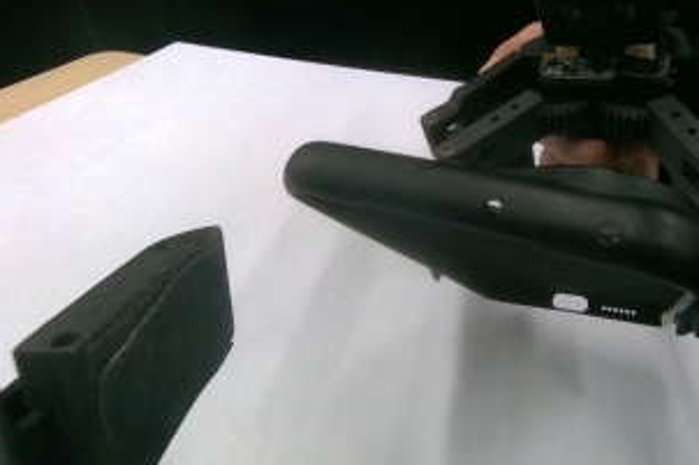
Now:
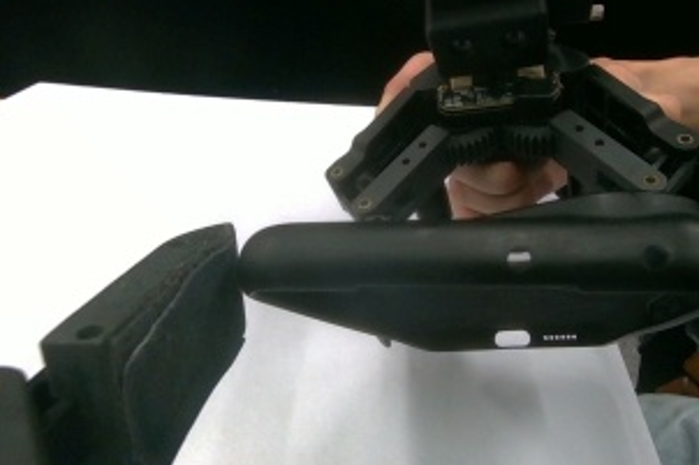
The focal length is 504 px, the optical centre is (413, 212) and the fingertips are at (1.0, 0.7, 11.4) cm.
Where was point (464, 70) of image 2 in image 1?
[569, 39]
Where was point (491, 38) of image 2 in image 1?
[601, 8]
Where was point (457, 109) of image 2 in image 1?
[555, 78]
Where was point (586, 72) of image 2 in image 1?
out of view
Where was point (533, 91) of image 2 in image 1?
[636, 70]
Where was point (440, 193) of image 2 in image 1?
[526, 157]
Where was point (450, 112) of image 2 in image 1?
[549, 79]
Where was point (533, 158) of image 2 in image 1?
[624, 139]
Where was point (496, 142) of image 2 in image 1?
[590, 117]
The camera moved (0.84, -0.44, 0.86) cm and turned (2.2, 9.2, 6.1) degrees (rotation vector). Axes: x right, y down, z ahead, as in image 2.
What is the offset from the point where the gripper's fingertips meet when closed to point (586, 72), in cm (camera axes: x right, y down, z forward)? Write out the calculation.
Match in image 1: out of view, so can't triangulate
Depth by eye ≈ 19.4 cm
Right of the camera = (x − centre x) × depth ÷ focal length = (586 − 413) × 19.4 ÷ 504 = 6.7 cm
Down from the camera = (y − centre y) × depth ÷ focal length = (72 − 212) × 19.4 ÷ 504 = -5.4 cm
From the fingertips = (right, down, depth) − fingertips = (6.7, -5.4, 19.4) − (1.0, 0.7, 11.4) = (5.7, -6.1, 8.0) cm
Would the fingertips close on that exact spot? no
